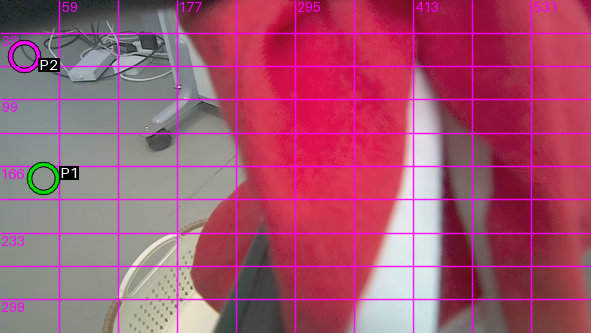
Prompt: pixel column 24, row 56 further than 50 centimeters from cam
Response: Yes.

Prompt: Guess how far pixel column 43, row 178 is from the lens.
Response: Maybe 76.5 centimeters.

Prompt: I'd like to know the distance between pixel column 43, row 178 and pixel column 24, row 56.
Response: About 78.1 centimeters.

